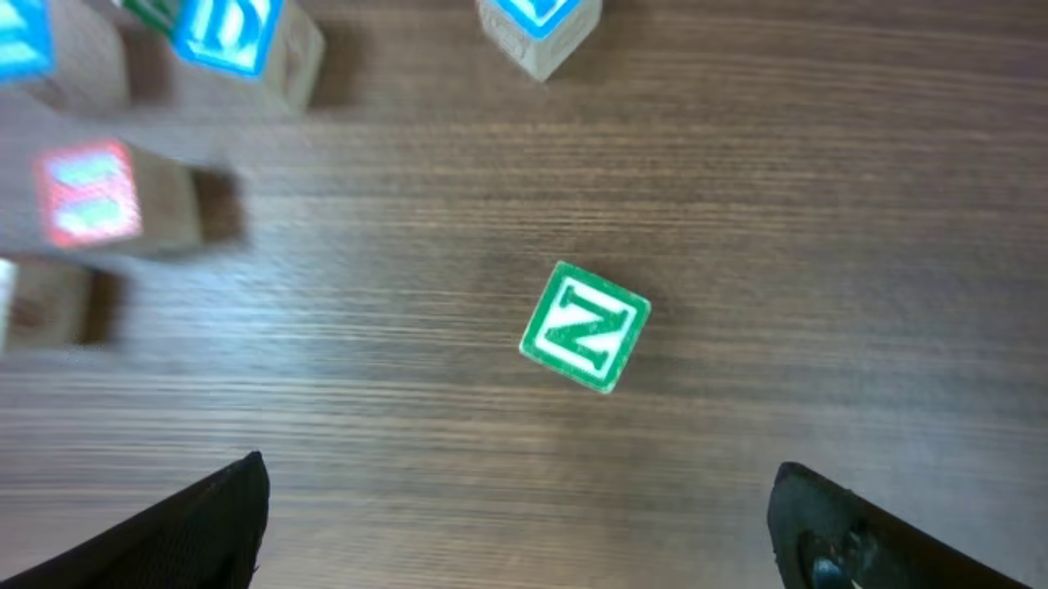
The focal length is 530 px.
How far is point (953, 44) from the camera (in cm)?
17.8
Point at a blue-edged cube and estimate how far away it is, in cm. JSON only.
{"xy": [252, 40], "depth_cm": 16.0}
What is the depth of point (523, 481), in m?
0.183
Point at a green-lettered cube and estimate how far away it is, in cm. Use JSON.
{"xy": [591, 316], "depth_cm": 15.2}
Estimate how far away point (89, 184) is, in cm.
16.2
